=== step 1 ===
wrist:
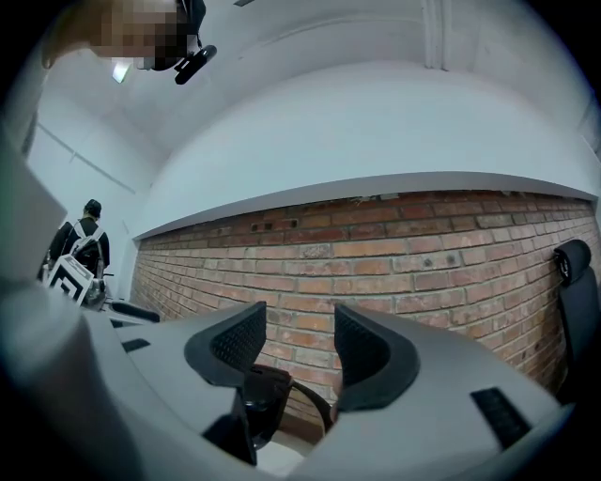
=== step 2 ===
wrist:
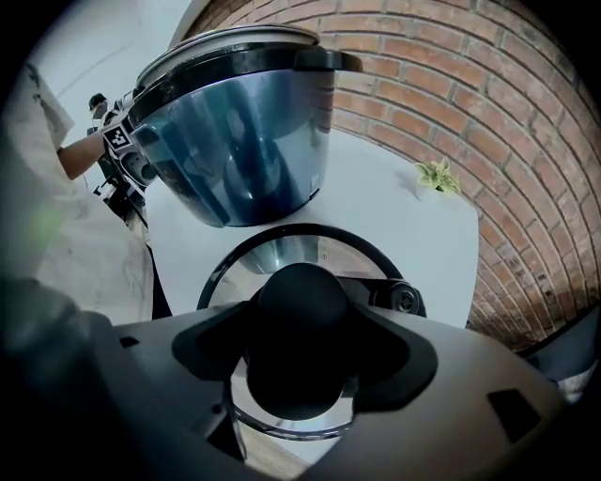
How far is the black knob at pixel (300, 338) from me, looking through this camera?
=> About 0.086 meters
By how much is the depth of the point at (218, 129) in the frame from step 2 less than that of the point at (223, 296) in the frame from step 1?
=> 0.463 meters
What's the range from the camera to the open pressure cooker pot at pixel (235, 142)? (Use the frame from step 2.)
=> About 0.096 meters
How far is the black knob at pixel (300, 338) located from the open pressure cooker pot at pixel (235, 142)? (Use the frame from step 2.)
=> About 0.154 meters
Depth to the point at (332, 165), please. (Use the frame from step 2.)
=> About 0.285 meters
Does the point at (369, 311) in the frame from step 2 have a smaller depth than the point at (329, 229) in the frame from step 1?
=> Yes
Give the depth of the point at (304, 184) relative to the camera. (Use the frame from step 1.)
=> About 0.420 meters
